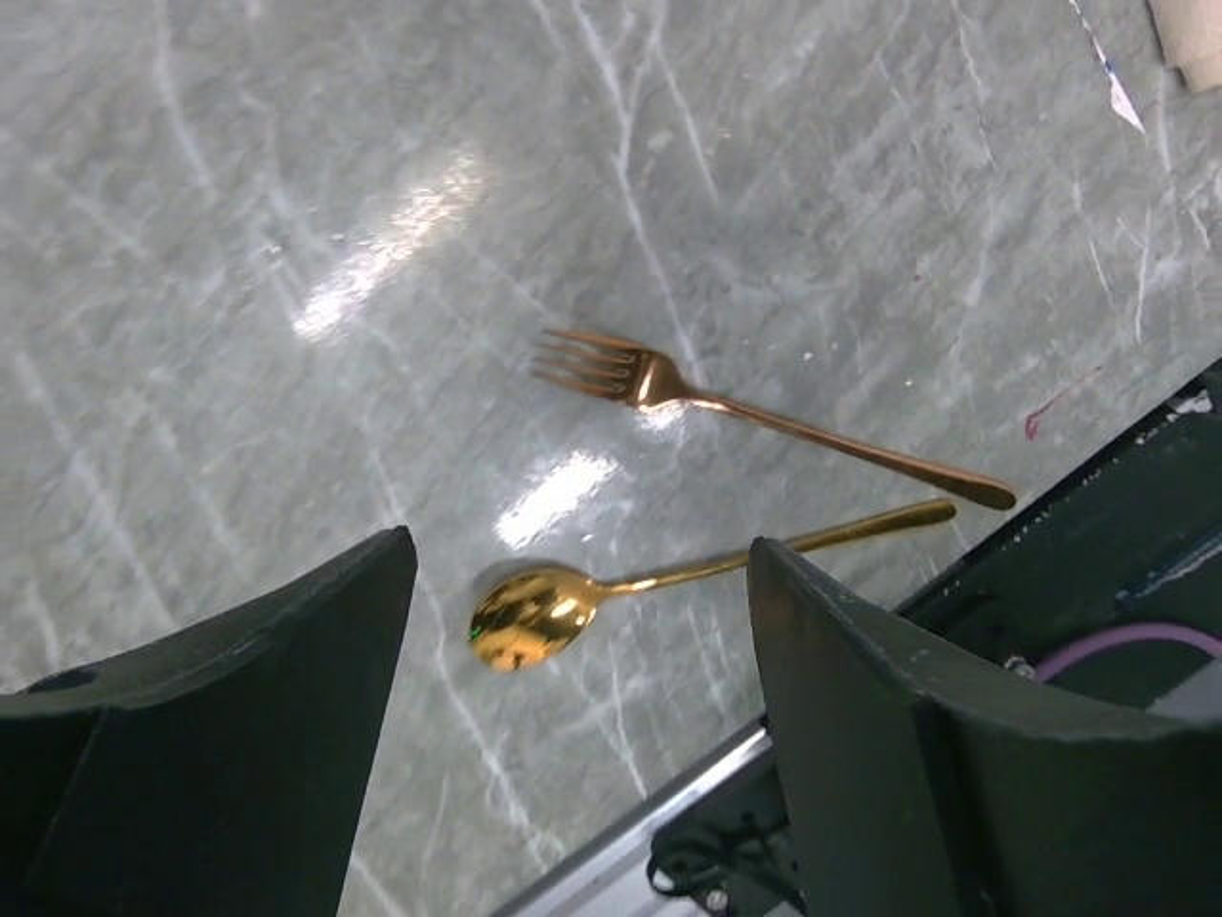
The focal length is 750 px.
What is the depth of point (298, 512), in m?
0.297
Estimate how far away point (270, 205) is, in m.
0.264
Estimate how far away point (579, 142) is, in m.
0.267
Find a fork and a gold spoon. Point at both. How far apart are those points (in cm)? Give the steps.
Fork: at (608, 367), depth ~ 28.9 cm
Gold spoon: at (541, 606), depth ~ 30.0 cm
Offset across the image ~ 9.8 cm
Depth offset = 30.0 - 28.9 = 1.1 cm
Distance = sqrt(offset across the image**2 + depth offset**2) = sqrt(9.8**2 + 1.1**2) = 9.9 cm
